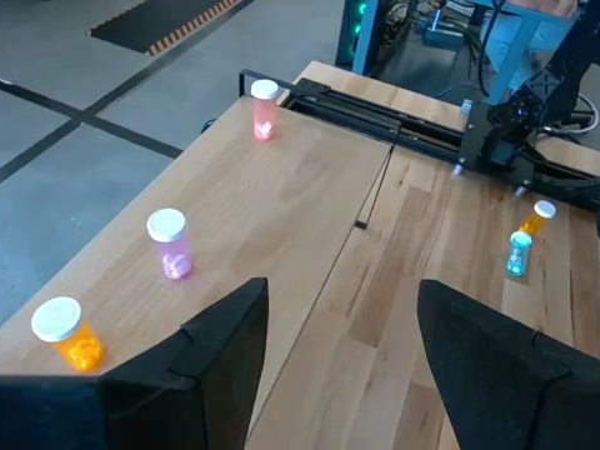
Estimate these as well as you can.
How wide is the small pink translucent bottle @ column 168, row 220 where the fingers would close on it? (in m) Use a full sentence. -> To grasp the small pink translucent bottle @ column 168, row 220, the gripper must open about 0.022 m.
For the small pink translucent bottle @ column 168, row 220 and the orange bottle @ column 59, row 326, which is farther from the camera? Use a full sentence. -> Given the small pink translucent bottle @ column 168, row 220 and the orange bottle @ column 59, row 326, the farther one from the lens is the small pink translucent bottle.
I'd like to know the distance between the small pink translucent bottle @ column 168, row 220 and the orange bottle @ column 59, row 326. (in m) Use a full sentence. -> A string stretched from the small pink translucent bottle @ column 168, row 220 to the orange bottle @ column 59, row 326 would measure 0.096 m.
